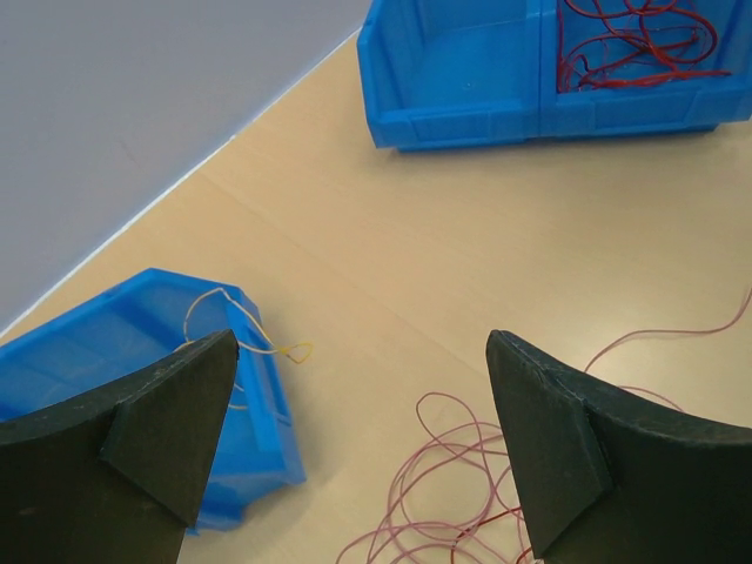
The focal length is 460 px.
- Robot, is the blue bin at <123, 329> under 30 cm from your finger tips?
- Yep.
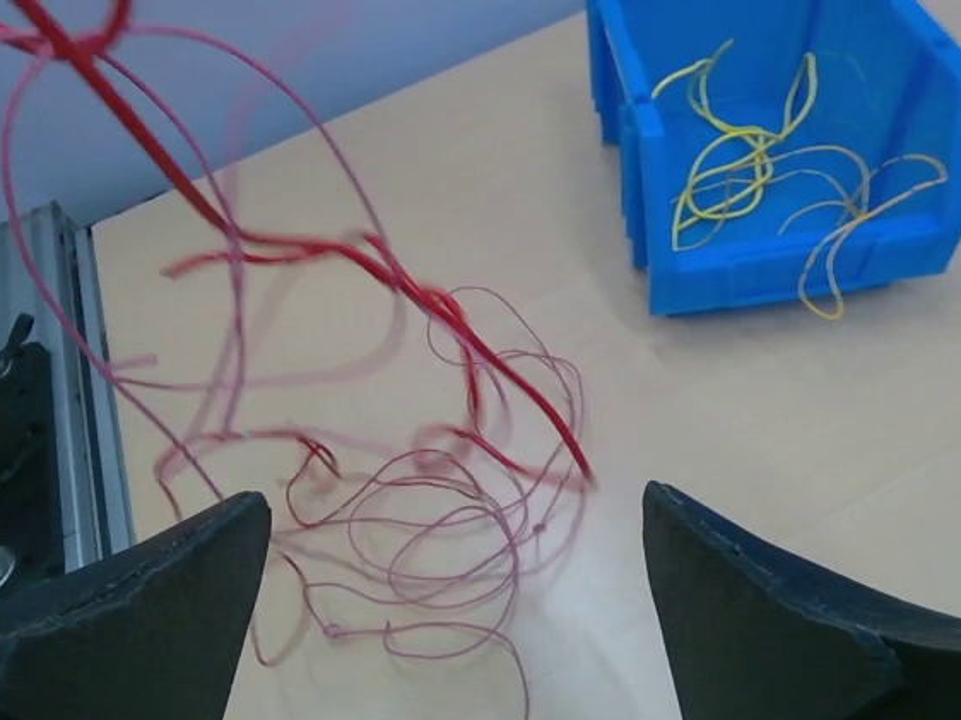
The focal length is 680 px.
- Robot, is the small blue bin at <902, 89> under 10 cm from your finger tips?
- Nope.
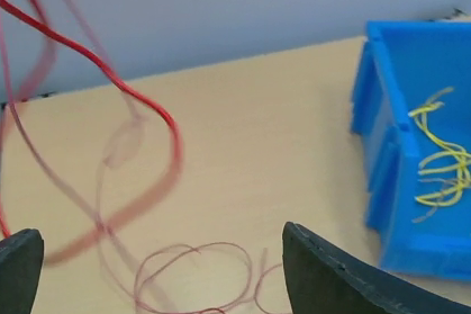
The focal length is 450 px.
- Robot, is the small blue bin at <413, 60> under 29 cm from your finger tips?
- Nope.
